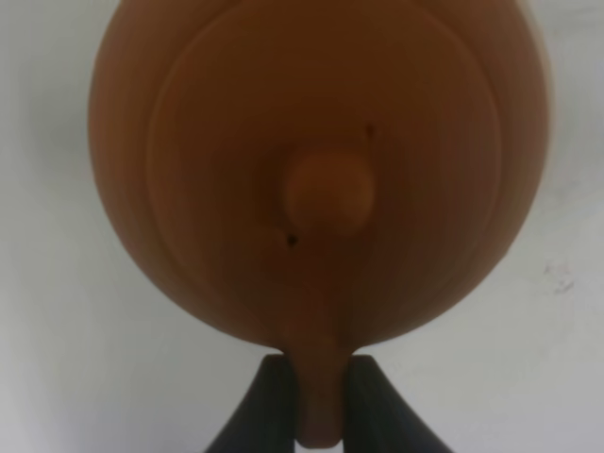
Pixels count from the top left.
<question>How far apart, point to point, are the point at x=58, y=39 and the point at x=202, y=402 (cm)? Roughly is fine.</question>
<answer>Somewhere around 13 centimetres.</answer>
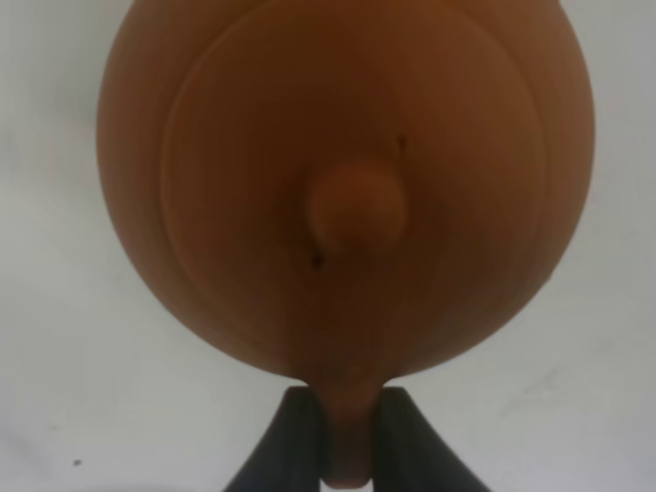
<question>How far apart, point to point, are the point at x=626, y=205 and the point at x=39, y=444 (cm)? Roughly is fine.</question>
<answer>Somewhere around 22 centimetres.</answer>
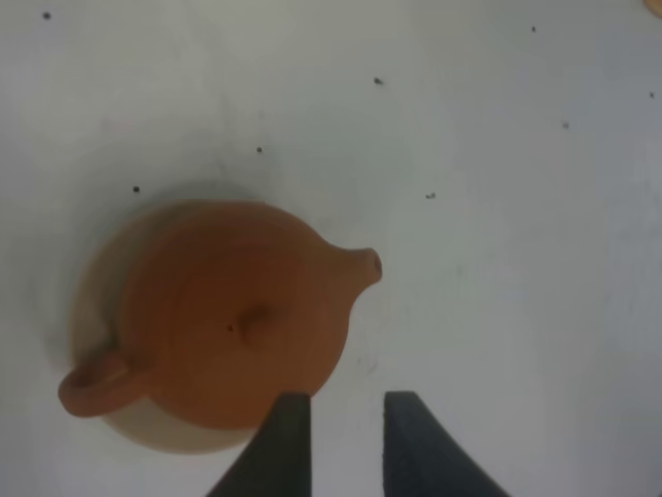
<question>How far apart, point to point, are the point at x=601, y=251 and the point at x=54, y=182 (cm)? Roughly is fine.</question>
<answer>Somewhere around 29 centimetres.</answer>
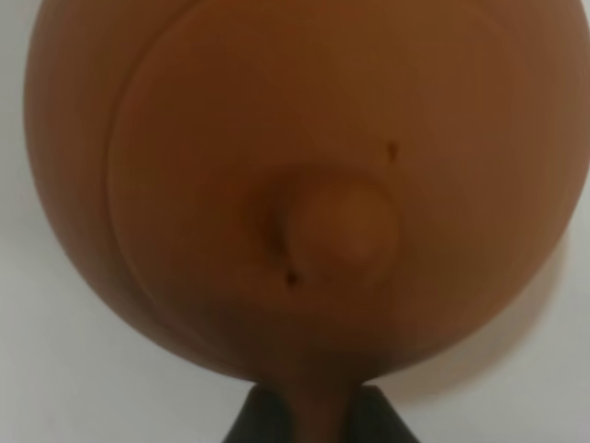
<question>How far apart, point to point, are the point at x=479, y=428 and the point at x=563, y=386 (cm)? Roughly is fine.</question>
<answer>Somewhere around 3 centimetres.</answer>
